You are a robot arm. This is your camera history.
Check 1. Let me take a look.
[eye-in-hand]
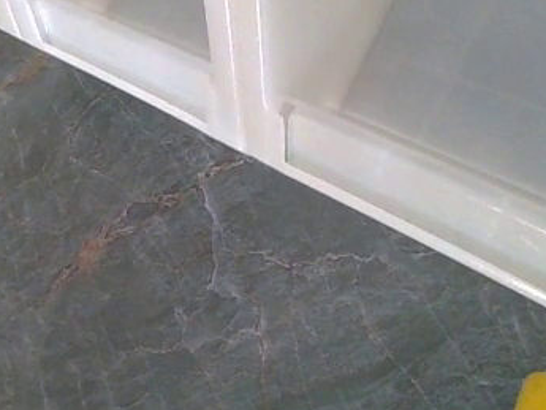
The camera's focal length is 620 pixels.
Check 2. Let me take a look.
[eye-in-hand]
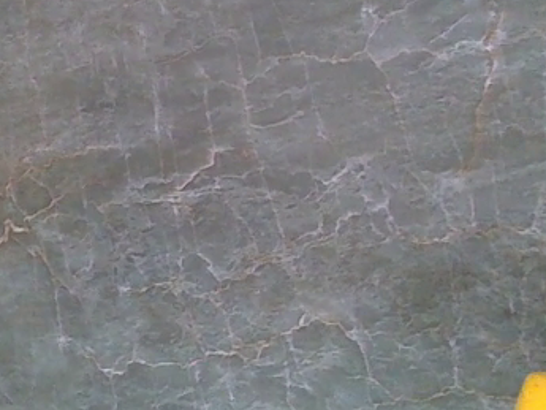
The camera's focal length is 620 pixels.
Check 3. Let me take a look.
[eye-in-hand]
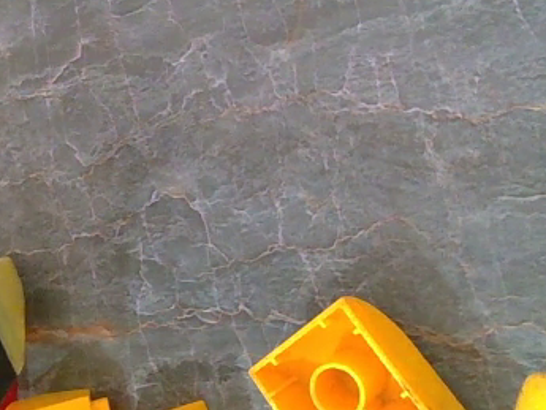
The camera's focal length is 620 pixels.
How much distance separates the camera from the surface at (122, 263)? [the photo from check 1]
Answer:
9.9 in
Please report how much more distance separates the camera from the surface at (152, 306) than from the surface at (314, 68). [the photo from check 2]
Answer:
1.2 in
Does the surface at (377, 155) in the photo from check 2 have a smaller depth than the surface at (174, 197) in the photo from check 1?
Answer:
Yep
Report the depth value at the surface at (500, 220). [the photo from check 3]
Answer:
5.9 in
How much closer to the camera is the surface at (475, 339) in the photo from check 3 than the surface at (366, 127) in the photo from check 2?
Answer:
0.9 in
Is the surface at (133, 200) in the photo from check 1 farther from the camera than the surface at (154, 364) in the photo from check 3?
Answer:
Yep
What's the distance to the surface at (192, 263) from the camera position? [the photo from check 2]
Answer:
8.1 in
